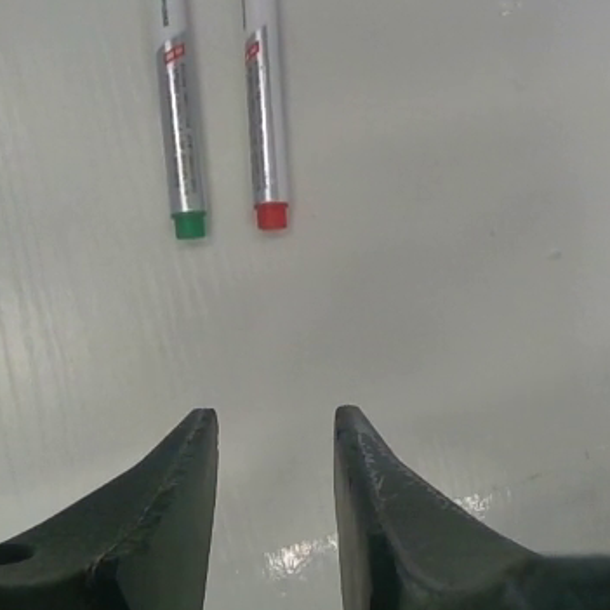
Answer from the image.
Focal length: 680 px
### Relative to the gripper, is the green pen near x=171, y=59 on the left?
yes

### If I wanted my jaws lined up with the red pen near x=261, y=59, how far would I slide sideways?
Roughly 0.6cm to the left.

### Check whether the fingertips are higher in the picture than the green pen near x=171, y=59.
No.

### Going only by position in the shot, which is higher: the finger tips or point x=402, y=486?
In the shot, the finger tips appear higher than point x=402, y=486.

